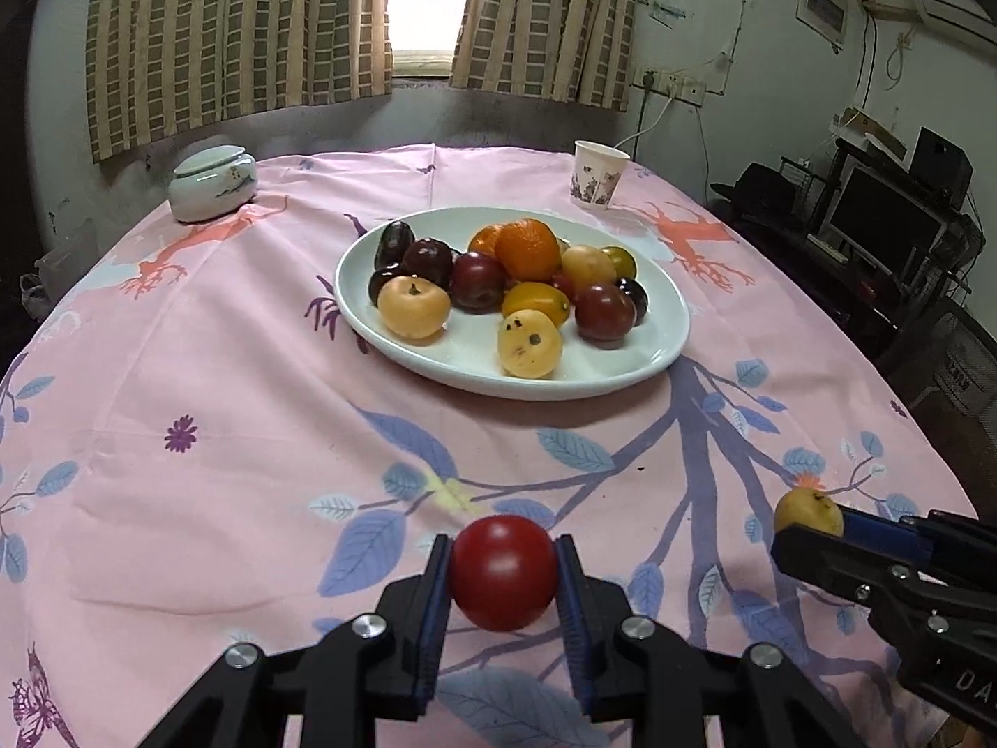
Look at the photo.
**Question:** Toward the paper cup: must the white lidded jar shift left or right in the frame?
A: left
B: right
**Answer:** B

**Question:** quick one: does the white lidded jar move right or left to get to the red tomato at pixel (504, 582)?
A: left
B: right
**Answer:** B

**Question:** What depth direction, closer to the camera or farther from it, takes the paper cup to the red tomato at pixel (504, 582)?
A: farther
B: closer
**Answer:** B

**Question:** If the robot picked up the white lidded jar and carried it to the red tomato at pixel (504, 582), would that object end up farther from the camera or closer to it than where it started?
A: closer
B: farther
**Answer:** A

